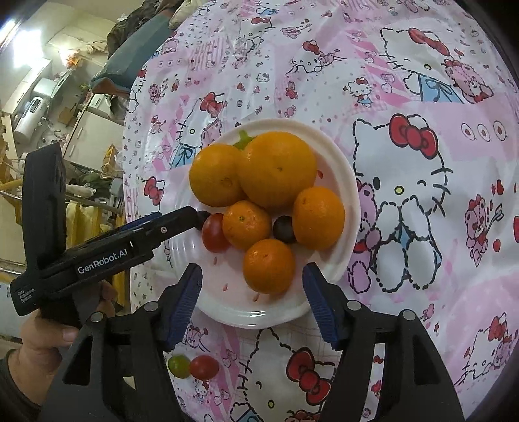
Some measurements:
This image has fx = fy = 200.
[request] Can the hand, opened 20 millimeters, get around the tangerine located at (269, 266)? True or false?
[reply] False
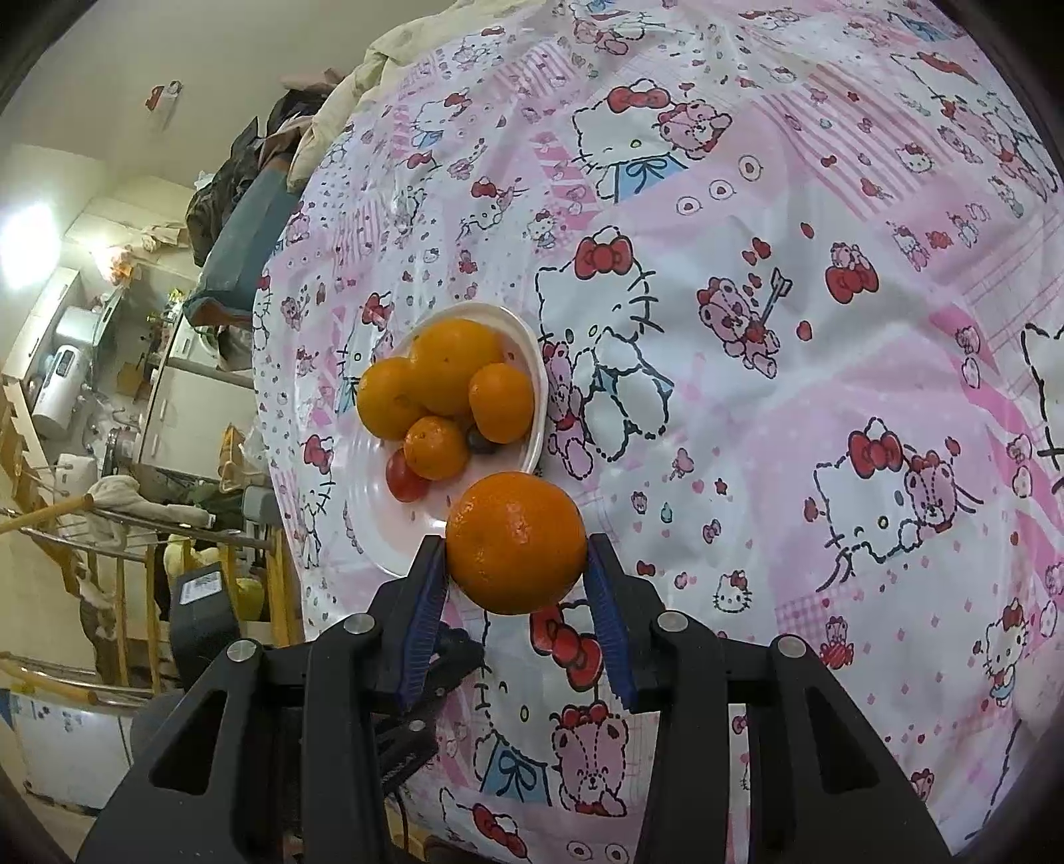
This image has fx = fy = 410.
[request] Can the hand, opened 60 millimeters, get around the orange located at (515, 542)? True or false?
[reply] True
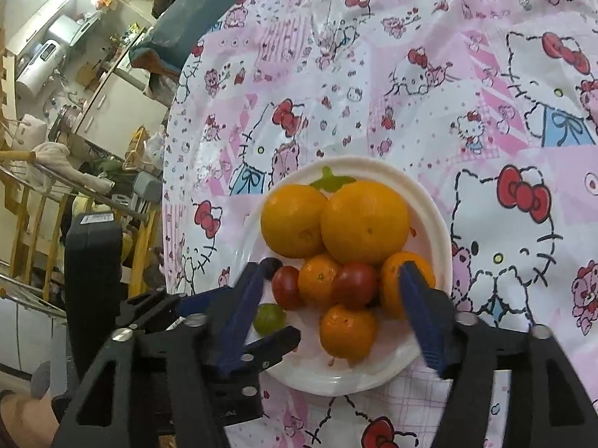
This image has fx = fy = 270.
[request] Can the hand, opened 76 millimeters, get around the red tomato located at (355, 284)? True or false?
[reply] True
